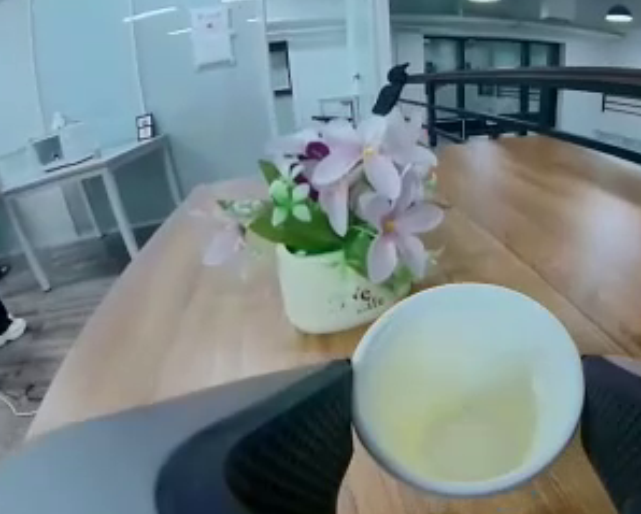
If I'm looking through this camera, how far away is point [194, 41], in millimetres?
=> Measured from the camera, point [194, 41] is 2527 millimetres away.
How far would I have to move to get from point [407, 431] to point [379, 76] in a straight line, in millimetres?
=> A string stretched from point [407, 431] to point [379, 76] would measure 3087 millimetres.
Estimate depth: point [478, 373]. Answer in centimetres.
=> From the lens, point [478, 373] is about 9.4 centimetres away.
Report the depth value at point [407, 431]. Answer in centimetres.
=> Measured from the camera, point [407, 431] is 8.9 centimetres away.
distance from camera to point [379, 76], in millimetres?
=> The camera sees point [379, 76] at a depth of 2655 millimetres.
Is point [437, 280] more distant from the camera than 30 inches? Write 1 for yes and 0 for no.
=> 0
